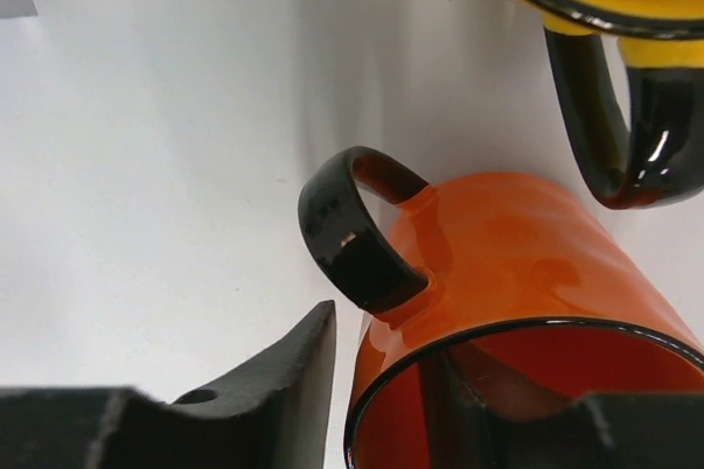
- the yellow mug at pixel column 673, row 22 lateral side: right
- distance from fingertips to the orange mug at pixel column 494, row 264: 5.9 centimetres
